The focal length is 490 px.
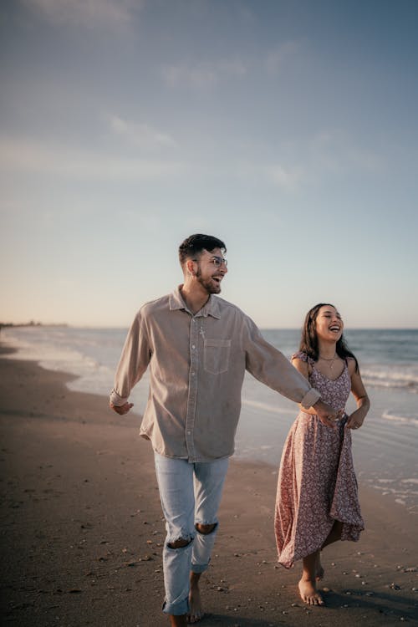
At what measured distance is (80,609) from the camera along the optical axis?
3.25 meters

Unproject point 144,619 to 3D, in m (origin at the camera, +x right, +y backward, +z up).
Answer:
(-0.42, -3.17, -1.99)

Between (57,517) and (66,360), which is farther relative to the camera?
(66,360)

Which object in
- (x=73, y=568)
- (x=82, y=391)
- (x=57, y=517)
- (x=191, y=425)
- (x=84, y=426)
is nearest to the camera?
(x=191, y=425)

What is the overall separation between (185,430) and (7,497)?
10.4 feet

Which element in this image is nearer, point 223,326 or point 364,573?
point 223,326

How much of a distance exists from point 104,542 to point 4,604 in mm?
1091

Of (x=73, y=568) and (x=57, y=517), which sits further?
(x=57, y=517)

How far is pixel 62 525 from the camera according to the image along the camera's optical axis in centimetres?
458

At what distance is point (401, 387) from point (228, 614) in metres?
14.0

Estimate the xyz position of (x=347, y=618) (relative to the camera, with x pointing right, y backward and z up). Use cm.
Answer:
(92, -324, -202)

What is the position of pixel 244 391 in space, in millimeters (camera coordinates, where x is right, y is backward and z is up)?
(1000, -13727, -2199)

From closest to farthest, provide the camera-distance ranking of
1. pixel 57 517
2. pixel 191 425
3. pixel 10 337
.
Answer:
pixel 191 425
pixel 57 517
pixel 10 337

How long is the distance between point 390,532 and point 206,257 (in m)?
3.38

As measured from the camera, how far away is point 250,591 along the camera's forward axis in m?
3.56

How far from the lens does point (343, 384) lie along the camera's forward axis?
12.4 feet

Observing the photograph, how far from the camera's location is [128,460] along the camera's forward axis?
695 centimetres

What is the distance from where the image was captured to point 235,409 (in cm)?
317

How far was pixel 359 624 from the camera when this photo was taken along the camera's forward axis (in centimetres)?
317

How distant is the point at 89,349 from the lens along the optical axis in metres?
34.5

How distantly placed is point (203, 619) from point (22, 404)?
29.0 ft

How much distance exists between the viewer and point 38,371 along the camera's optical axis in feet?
60.5

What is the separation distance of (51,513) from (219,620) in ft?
7.56
